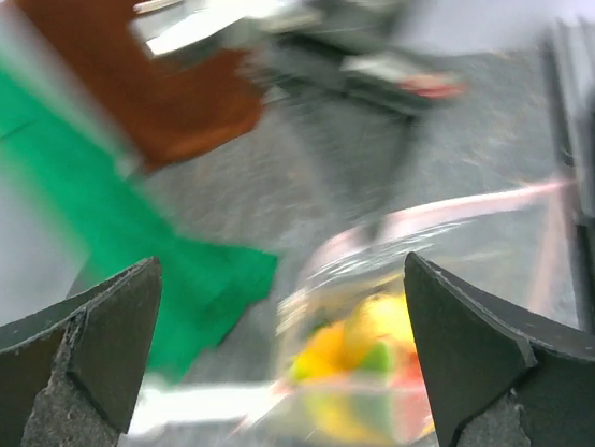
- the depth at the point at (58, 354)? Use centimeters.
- About 8.1 centimeters.
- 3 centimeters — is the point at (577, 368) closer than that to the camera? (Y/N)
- N.
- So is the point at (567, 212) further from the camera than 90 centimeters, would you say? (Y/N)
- N.
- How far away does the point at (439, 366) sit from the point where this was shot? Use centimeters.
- About 11.6 centimeters.
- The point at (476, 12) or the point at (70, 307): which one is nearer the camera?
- The point at (70, 307).
